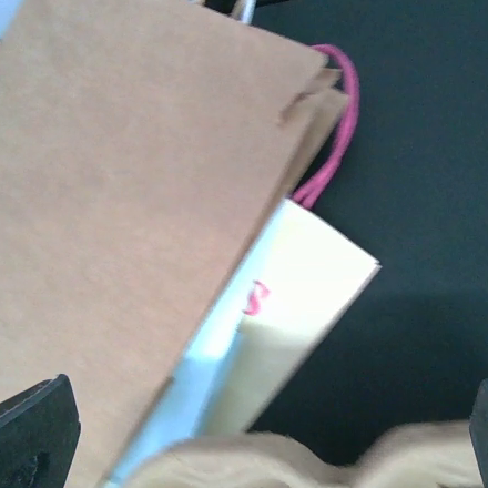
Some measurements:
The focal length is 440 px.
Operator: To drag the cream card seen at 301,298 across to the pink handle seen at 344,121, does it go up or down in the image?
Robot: up
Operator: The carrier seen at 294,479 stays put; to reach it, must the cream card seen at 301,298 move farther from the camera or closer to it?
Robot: closer
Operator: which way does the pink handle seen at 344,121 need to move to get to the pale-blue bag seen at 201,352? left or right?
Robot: left
